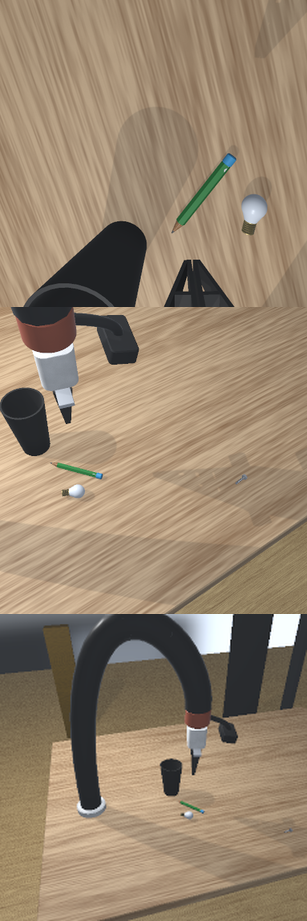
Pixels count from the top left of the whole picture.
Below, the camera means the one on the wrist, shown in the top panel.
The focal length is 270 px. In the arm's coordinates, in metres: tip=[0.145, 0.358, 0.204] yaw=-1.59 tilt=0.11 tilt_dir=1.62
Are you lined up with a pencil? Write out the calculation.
Pencil: pixel (204, 191)
Spot straight below the gripper: (197, 188)
Gap right in the image ≈ 0.008 m
Gap up in the image ≈ 0.000 m
Image right, in the arm's axes = (cos(yaw), sin(yaw)) = (cos(-1.59), sin(-1.59)) = (-0.019, -1.000)
Image up, in the arm's axes = (-sin(yaw), cos(yaw)) = (1.000, -0.019)
Move = gap right × image right + gap up × image up = 0.008 × (-0.019, -1.000) + 0.000 × (1.000, -0.019) = (0.000, -0.008) m
Goal = tip + move = (0.145, 0.358) + (0.000, -0.008) = (0.145, 0.350) m
Distance to move = √(0.000² + (-0.008)²) = 0.008 m
Lined up (within 0.02 m)? 0.008 < 0.02, so yes
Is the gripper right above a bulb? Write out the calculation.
Bulb: pixel (252, 212)
Spot straight below the gripper: (197, 188)
Gap right in the image ≈ 0.050 m
Gap up in the image ≈ -0.014 m
Image right, in the arm's axes = (cos(yaw), sin(yaw)) = (cos(-1.59), sin(-1.59)) = (-0.019, -1.000)
Image up, in the arm's axes = (-sin(yaw), cos(yaw)) = (1.000, -0.019)
Move = gap right × image right + gap up × image up = 0.050 × (-0.019, -1.000) + (-0.014) × (1.000, -0.019) = (-0.015, -0.050) m
Goal = tip + move = (0.145, 0.358) + (-0.015, -0.050) = (0.130, 0.308) m
Distance to move = √((-0.015)² + (-0.050)²) = 0.052 m
Lined up (within 0.02 m)? 0.052 ≥ 0.02, so no
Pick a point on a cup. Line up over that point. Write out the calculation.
Cup: pixel (98, 272)
Spot straight below the gripper: (197, 188)
Gap right in the image ≈ -0.064 m
Gap up in the image ≈ -0.031 m
Image right, in the arm's axes = (cos(yaw), sin(yaw)) = (cos(-1.59), sin(-1.59)) = (-0.019, -1.000)
Image up, in the arm's axes = (-sin(yaw), cos(yaw)) = (1.000, -0.019)
Move = gap right × image right + gap up × image up = -0.064 × (-0.019, -1.000) + (-0.031) × (1.000, -0.019) = (-0.030, 0.065) m
Goal = tip + move = (0.145, 0.358) + (-0.030, 0.065) = (0.115, 0.423) m
Distance to move = √((-0.030)² + 0.065²) = 0.072 m
Lined up already (within 0.02 m)? 0.072 ≥ 0.02, so no
